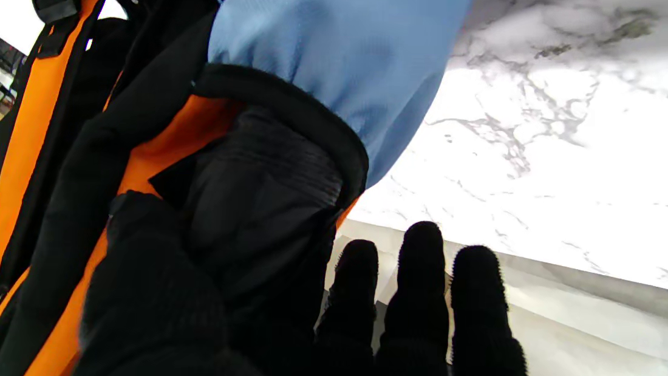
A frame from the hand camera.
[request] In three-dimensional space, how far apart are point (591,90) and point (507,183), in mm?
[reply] 112
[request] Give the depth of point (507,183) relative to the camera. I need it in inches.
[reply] 10.7
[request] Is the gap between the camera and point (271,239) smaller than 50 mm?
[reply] no
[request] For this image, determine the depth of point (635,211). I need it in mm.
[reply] 227
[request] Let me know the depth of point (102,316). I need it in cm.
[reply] 5.8
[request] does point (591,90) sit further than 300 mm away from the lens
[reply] no
